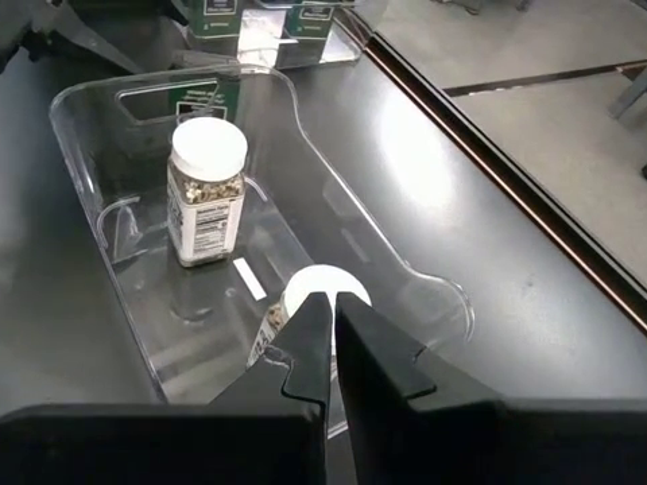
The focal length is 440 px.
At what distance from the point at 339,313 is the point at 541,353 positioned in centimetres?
34.8

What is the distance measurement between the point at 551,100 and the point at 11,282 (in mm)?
2906

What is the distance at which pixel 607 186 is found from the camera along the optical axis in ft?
7.157

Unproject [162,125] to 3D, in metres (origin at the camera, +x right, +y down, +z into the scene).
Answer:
(-0.122, -0.088, 0.326)

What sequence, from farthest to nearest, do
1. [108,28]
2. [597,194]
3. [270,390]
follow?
1. [597,194]
2. [108,28]
3. [270,390]

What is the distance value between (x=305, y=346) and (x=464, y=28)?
3296mm

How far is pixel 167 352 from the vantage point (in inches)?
11.54

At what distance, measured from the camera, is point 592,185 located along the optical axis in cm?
215.9

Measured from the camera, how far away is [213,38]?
1.662ft

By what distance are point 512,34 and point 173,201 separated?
3.392 metres

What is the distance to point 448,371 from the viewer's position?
0.225 ft

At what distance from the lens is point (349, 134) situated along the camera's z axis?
0.494 meters

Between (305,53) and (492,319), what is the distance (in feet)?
1.264

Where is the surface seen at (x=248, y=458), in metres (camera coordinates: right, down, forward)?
(-0.006, 0.017, 0.035)

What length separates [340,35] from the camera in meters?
0.593

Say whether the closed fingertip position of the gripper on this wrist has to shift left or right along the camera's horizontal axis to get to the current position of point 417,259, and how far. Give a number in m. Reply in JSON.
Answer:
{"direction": "right", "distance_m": 0.080}

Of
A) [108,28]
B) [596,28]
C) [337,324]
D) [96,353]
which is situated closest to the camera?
[337,324]

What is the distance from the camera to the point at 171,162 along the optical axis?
0.890 feet

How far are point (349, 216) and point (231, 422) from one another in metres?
0.283

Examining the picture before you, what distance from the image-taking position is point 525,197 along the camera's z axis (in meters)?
0.500

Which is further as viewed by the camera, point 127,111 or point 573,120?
point 573,120

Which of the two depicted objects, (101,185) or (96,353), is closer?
(96,353)

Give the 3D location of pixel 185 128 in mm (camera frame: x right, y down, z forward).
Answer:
(-86, -71, 269)

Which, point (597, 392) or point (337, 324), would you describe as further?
point (597, 392)

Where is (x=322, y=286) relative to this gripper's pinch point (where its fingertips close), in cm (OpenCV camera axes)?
(-0.5, 0.4, 11.4)

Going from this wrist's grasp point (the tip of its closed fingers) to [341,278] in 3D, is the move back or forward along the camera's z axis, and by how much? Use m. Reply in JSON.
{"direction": "forward", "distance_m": 0.120}

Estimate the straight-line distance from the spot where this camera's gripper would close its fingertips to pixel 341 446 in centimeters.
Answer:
21.1
